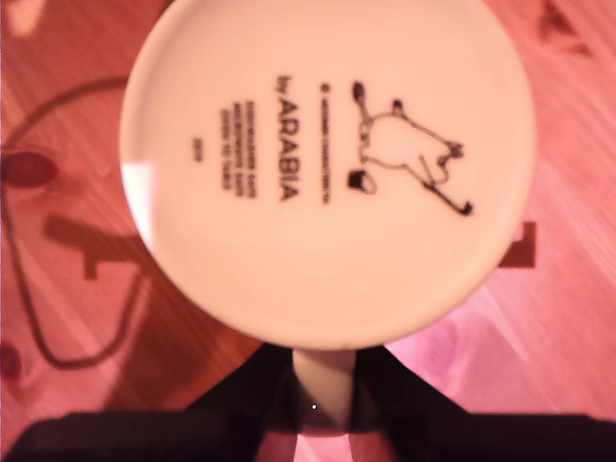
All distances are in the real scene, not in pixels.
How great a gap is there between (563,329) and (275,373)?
5.66 inches

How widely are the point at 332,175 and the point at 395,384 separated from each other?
44mm

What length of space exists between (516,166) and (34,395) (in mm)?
217

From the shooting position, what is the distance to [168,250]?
7.6cm

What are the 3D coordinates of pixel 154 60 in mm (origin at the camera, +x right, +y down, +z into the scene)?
(-27, -29, 75)

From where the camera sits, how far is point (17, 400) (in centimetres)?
19.7

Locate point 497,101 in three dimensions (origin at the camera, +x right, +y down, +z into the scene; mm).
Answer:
(31, -22, 76)

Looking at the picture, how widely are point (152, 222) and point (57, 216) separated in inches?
5.61

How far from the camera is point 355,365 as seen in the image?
0.098m

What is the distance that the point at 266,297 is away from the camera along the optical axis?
0.076 meters

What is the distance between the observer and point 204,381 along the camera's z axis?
0.192 metres

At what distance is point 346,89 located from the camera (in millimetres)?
76

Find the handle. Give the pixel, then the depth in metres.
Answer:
[322,386], 0.095 metres

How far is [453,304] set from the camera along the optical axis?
0.076 meters

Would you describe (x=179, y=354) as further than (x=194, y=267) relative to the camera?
Yes

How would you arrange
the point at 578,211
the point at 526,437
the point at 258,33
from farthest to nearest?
the point at 578,211, the point at 258,33, the point at 526,437

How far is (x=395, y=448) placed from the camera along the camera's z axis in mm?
72

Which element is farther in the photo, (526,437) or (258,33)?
(258,33)
